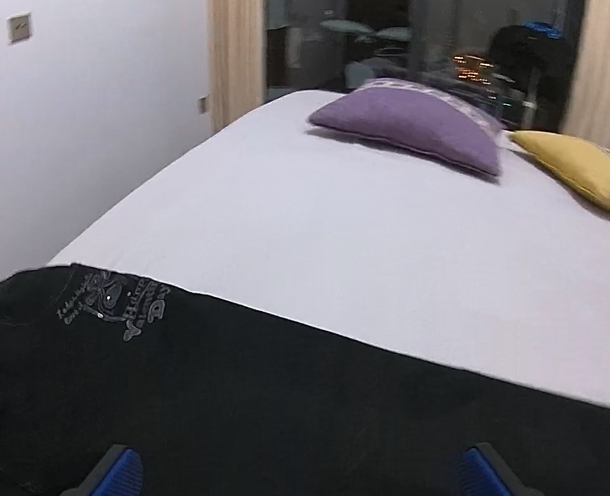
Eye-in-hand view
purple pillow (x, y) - (413,124)
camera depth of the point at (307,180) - 67.0cm
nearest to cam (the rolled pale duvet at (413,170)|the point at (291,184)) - not found
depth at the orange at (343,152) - can't see any orange
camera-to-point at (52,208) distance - 127.8cm
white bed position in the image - (362,225)
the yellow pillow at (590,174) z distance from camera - 80.8cm
